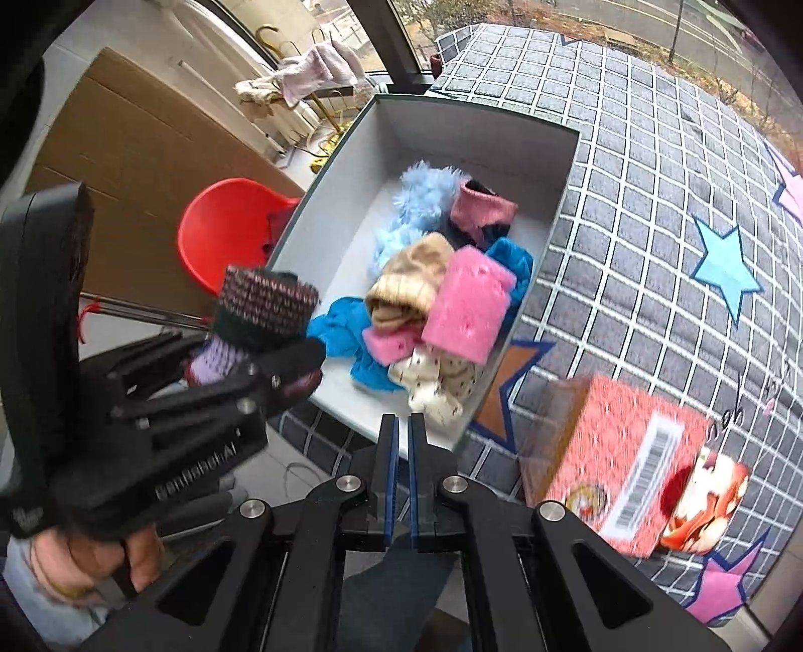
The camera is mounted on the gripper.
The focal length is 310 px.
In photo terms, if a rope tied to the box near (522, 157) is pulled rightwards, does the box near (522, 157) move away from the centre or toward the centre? away from the centre
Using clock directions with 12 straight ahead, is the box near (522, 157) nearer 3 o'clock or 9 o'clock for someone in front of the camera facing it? 9 o'clock
